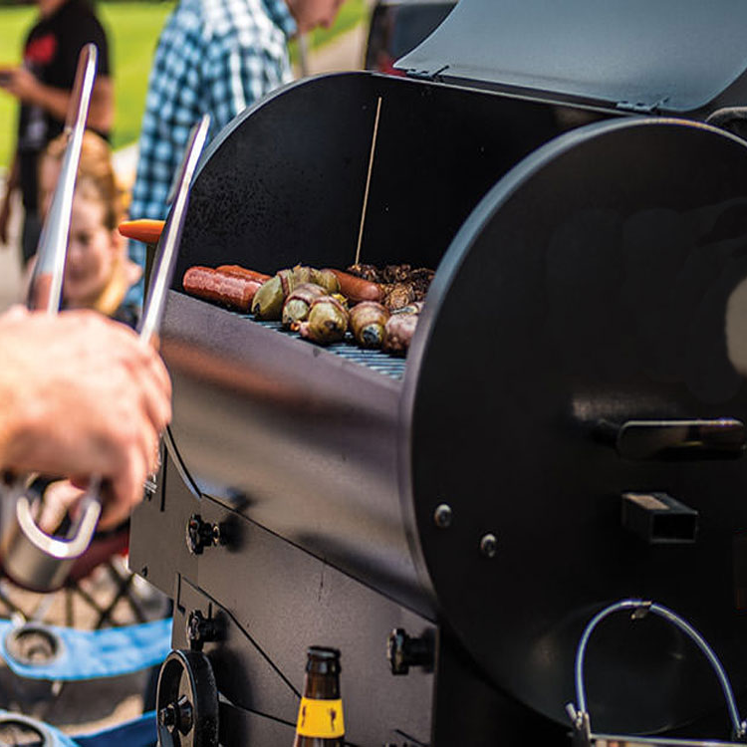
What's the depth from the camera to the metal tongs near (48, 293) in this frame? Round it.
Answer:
Along the camera's viewing axis, the metal tongs near (48, 293) are 1.5 meters out.
